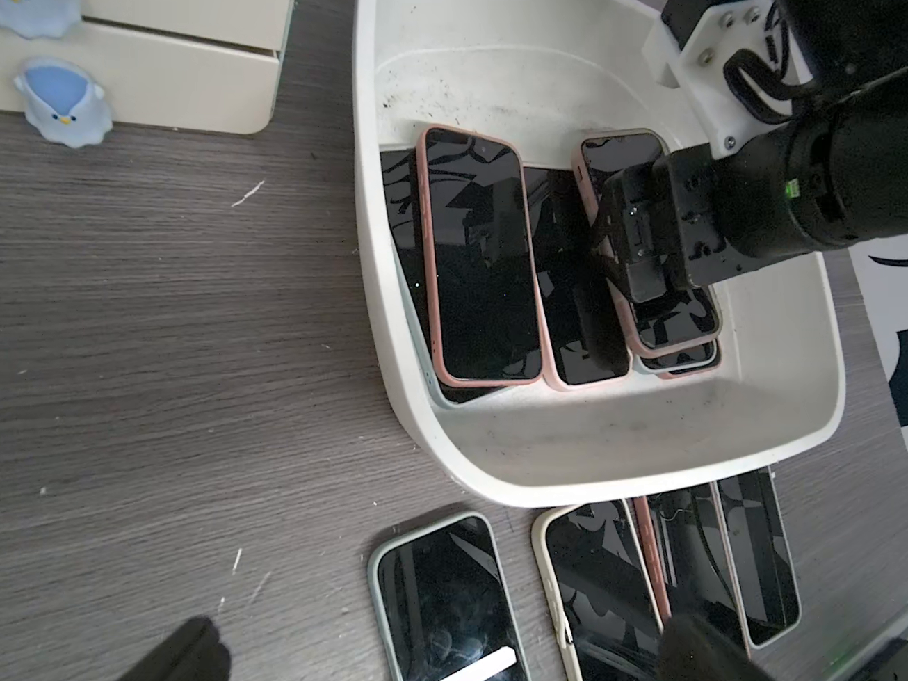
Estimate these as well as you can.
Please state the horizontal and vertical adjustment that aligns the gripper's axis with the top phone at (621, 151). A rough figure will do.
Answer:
14 cm right; 7 cm up.
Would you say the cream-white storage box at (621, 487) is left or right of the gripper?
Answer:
Right.
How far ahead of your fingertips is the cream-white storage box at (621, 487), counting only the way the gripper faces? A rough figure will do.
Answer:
About 11 cm.
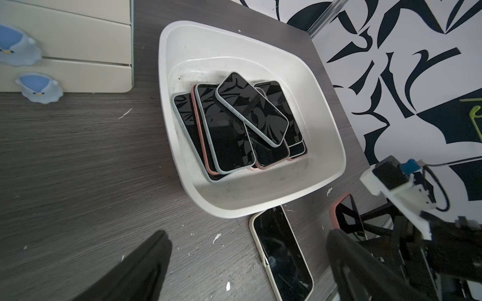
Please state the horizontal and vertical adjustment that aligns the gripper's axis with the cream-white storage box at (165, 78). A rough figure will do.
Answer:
10 cm left; 6 cm up.
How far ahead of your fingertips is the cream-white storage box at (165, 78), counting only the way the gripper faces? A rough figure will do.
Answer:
About 15 cm.
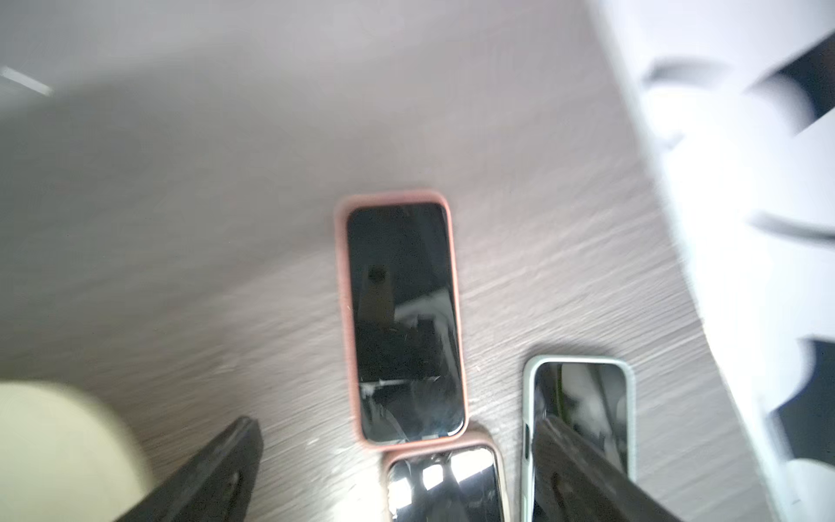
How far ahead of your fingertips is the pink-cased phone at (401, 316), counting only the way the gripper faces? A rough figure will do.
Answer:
About 9 cm.
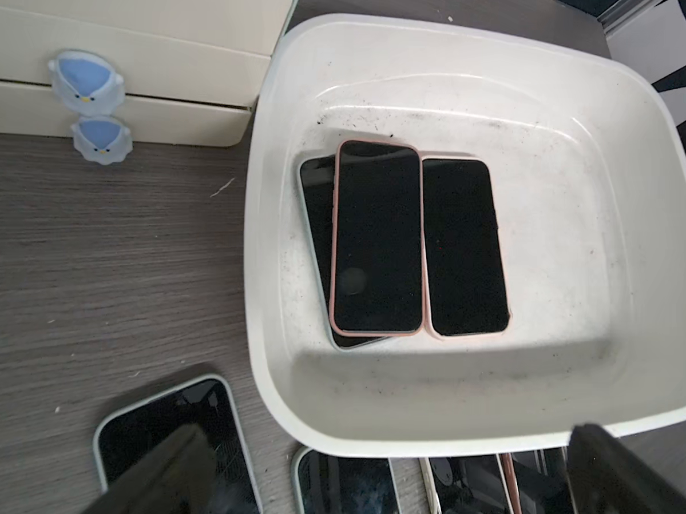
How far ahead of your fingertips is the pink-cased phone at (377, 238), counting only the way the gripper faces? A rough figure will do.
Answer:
About 21 cm.
